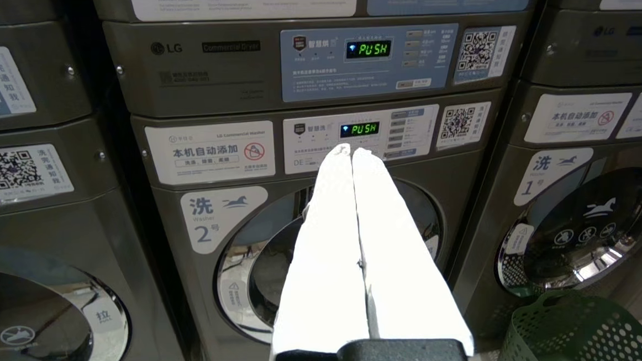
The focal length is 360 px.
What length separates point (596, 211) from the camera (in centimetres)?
94.0

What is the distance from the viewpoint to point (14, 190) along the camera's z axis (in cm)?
53.0

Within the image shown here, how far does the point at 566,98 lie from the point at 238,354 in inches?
36.83

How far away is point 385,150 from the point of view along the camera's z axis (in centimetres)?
66.2

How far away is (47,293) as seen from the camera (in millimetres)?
660

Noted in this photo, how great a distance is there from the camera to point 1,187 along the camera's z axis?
1.714ft

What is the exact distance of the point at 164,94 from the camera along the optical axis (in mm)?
505

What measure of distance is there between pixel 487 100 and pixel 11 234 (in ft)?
2.77

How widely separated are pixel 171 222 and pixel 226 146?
19.1 centimetres

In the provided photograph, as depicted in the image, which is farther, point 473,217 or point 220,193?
point 473,217

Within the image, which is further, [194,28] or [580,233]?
[580,233]

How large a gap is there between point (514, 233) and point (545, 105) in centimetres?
34.8

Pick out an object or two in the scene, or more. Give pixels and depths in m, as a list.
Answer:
- basket [583,334]: 1.189 m

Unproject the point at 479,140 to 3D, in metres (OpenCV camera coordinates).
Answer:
(0.319, -0.081, 0.734)

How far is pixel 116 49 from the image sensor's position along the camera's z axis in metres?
0.47

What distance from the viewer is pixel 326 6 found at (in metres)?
0.49

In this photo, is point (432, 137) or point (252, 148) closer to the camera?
point (252, 148)

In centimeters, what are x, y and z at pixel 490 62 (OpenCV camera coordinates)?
(29.0, -20.4, 62.5)
